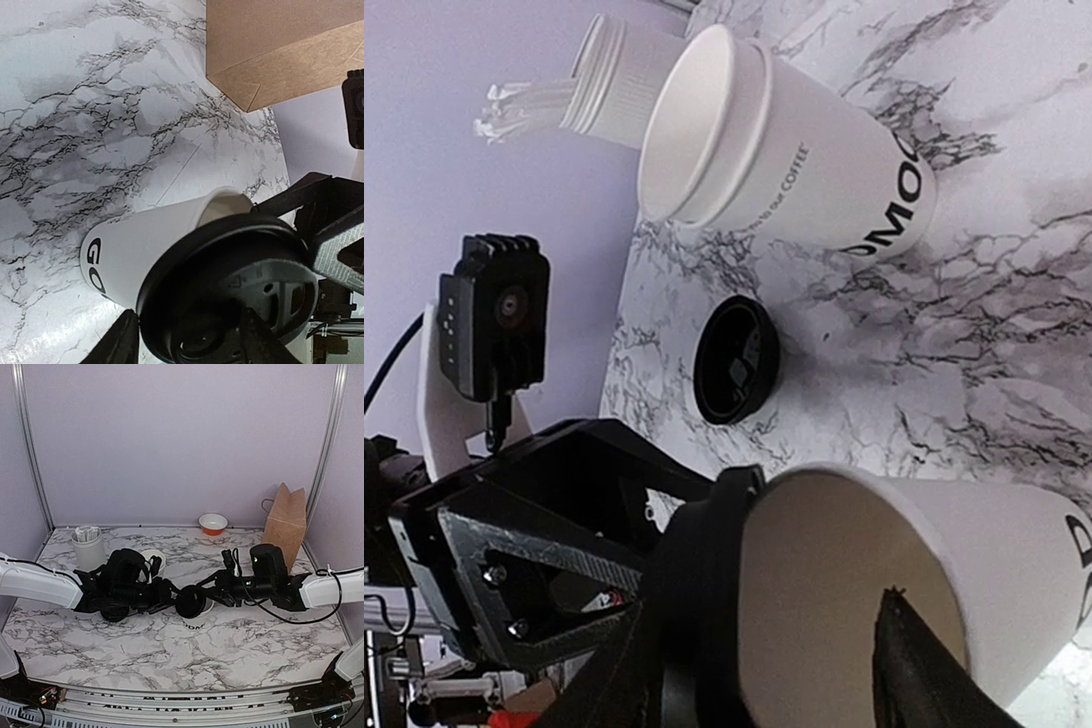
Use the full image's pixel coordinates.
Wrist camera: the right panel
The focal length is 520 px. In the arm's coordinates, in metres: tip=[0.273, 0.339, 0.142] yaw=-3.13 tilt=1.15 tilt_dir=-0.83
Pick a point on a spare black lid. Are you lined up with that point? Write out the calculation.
Spare black lid: at (736, 359)
Going straight down, the gripper lands at: (766, 624)
Gap right in the image: about -0.222 m
Gap up in the image: about 0.132 m
Image right, in the arm's axes = (cos(yaw), sin(yaw)) = (cos(-3.13), sin(-3.13)) = (-1.000, -0.012)
Image up, in the arm's axes = (-sin(yaw), cos(yaw)) = (0.012, -1.000)
Move = gap right * image right + gap up * image up = -0.222 * (-1.000, -0.012) + 0.132 * (0.012, -1.000) = (0.224, -0.129) m
New position = tip + move = (0.273, 0.339) + (0.224, -0.129) = (0.497, 0.210) m
Distance to move = sqrt(0.224^2 + (-0.129)^2) = 0.258 m
Lined up (within 0.02 m)? 0.258 >= 0.02, so no
